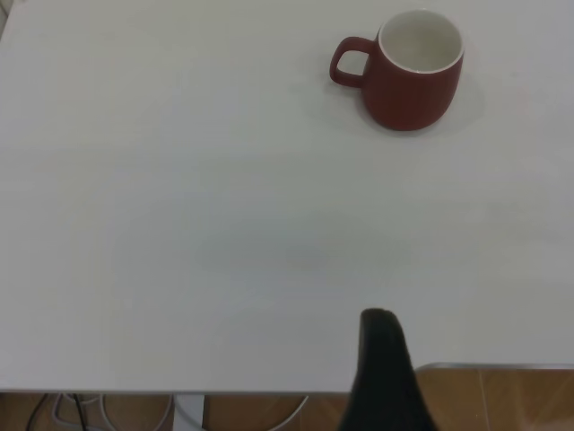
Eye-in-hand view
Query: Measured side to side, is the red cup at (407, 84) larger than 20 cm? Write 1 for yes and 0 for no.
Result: 0
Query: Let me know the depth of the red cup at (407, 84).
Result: 50.0 cm
